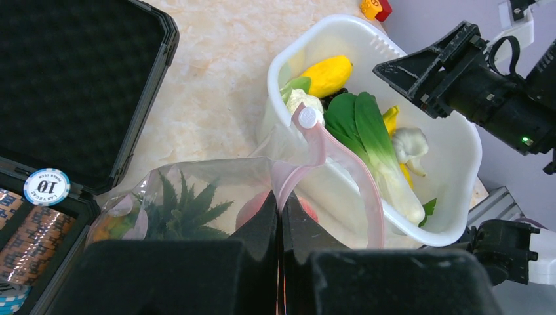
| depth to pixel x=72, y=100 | 0.31 meters |
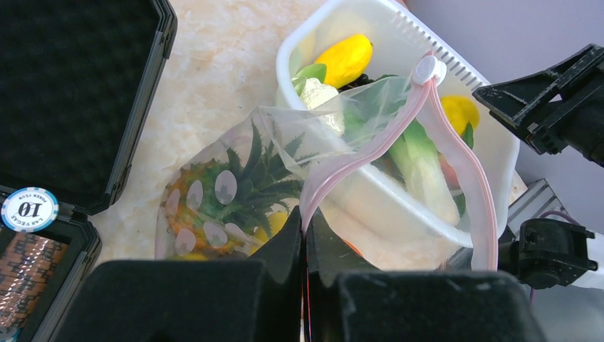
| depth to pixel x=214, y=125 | 0.43 meters |
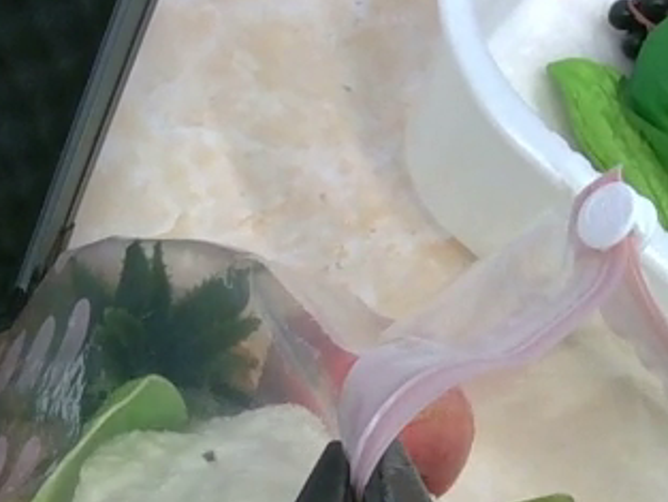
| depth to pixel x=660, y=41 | 0.48 meters |
